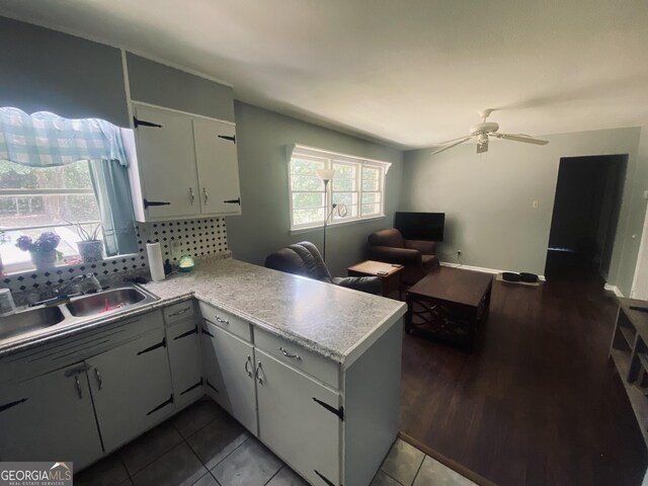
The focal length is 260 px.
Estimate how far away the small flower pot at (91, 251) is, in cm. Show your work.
Opposite edges: (78, 251), (103, 251)
Real span ≈ 16.1 cm
Span in pixels = 103 − 78 = 25 px
Depth = focal length × real span / span in pixels = 260 × 16.1 / 25 = 167.4 cm
